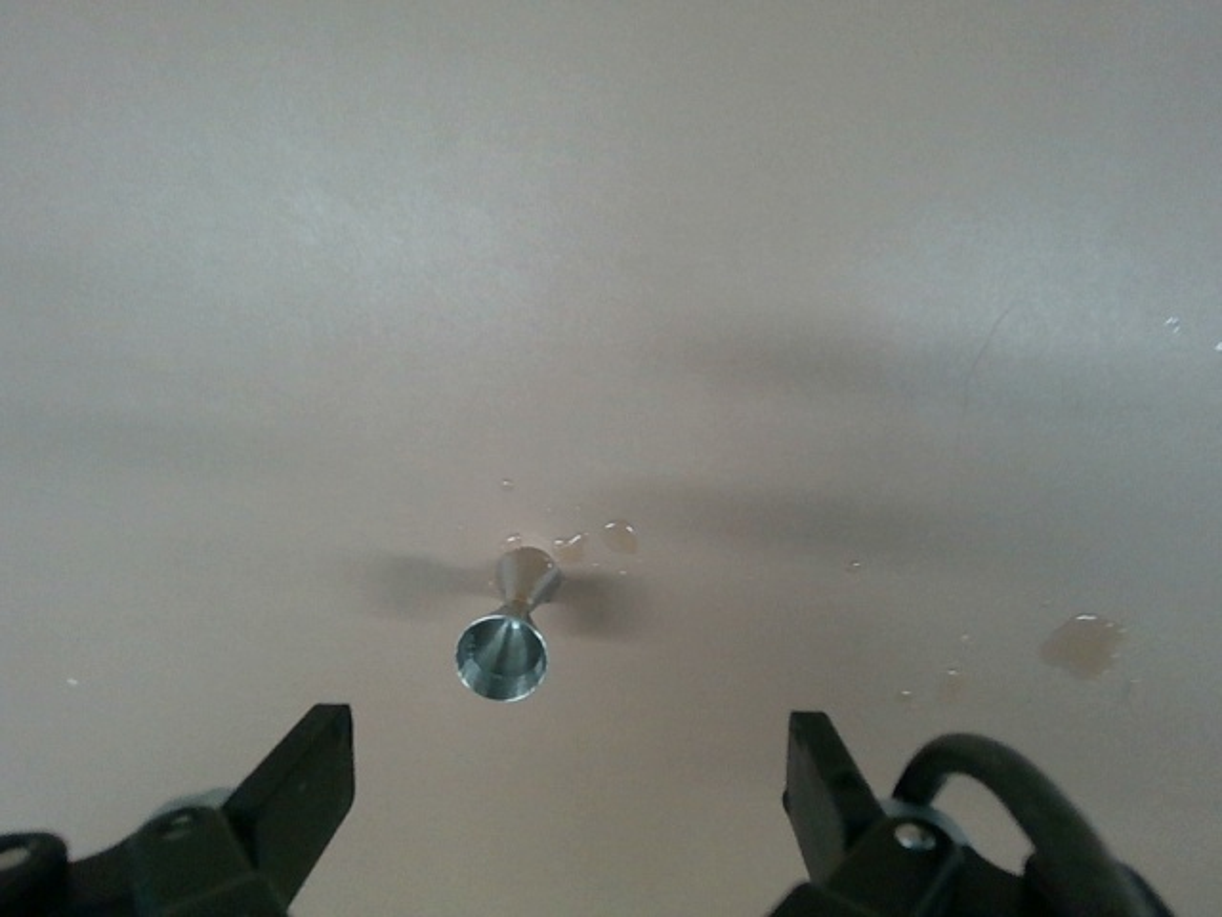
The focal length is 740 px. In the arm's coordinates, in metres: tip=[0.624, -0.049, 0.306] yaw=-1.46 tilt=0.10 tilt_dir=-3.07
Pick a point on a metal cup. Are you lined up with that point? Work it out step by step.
Metal cup: pixel (501, 652)
Spot straight below the gripper: (602, 470)
Gap right in the picture ≈ -0.054 m
Gap up in the picture ≈ -0.080 m
Picture right, in the arm's axes = (cos(yaw), sin(yaw)) = (cos(-1.46), sin(-1.46)) = (0.111, -0.994)
Picture up, in the arm's axes = (-sin(yaw), cos(yaw)) = (0.994, 0.111)
Move = gap right × picture right + gap up × picture up = -0.054 × (0.111, -0.994) + (-0.080) × (0.994, 0.111) = (-0.086, 0.045) m
Goal = tip + move = (0.624, -0.049) + (-0.086, 0.045) = (0.538, -0.004) m
Distance to move = √((-0.086)² + 0.045²) = 0.097 m
Lined up (within 0.02 m)? 0.097 ≥ 0.02, so no
